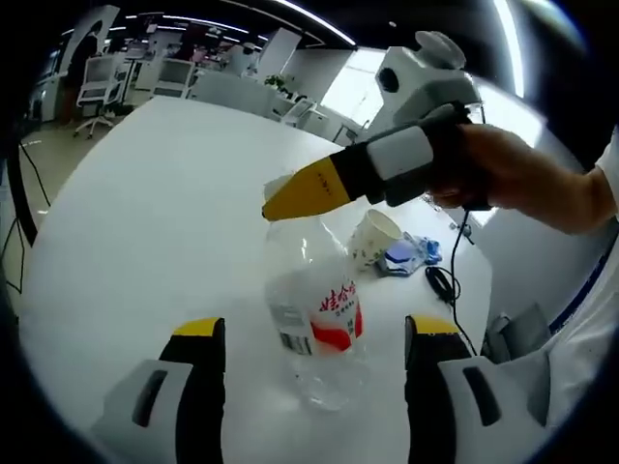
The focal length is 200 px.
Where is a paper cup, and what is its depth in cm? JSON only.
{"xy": [377, 232], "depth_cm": 27.0}
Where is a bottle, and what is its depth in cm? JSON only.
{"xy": [310, 290], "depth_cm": 11.3}
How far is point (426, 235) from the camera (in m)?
0.672
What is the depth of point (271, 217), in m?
0.107
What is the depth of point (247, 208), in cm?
29.2
